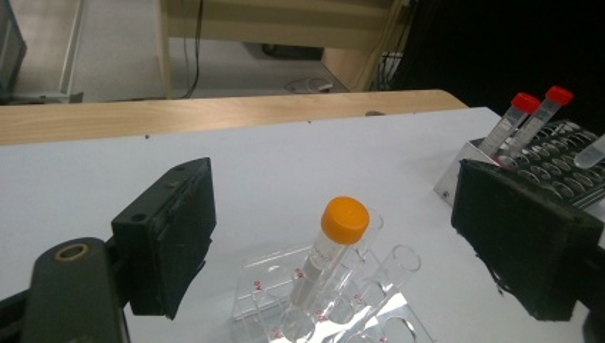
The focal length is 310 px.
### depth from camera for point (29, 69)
4.9 feet.

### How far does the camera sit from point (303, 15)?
5.0 feet.

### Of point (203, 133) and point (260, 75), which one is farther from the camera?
Point (260, 75).

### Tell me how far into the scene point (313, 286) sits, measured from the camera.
0.5 feet.

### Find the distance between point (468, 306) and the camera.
0.9 feet.

